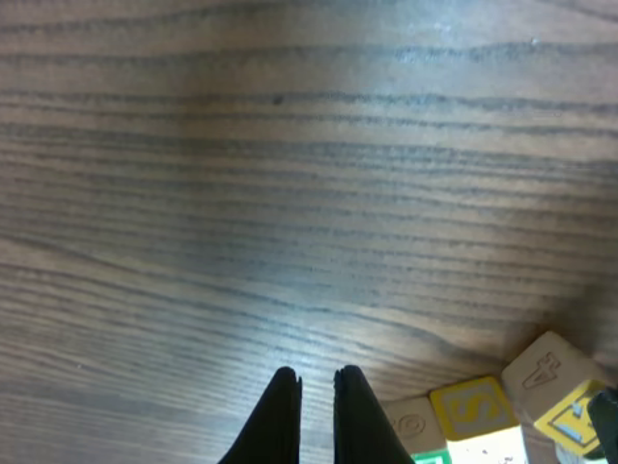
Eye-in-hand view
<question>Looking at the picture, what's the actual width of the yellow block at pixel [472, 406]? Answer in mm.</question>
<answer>29mm</answer>
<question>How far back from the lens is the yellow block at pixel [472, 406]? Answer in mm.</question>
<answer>180mm</answer>
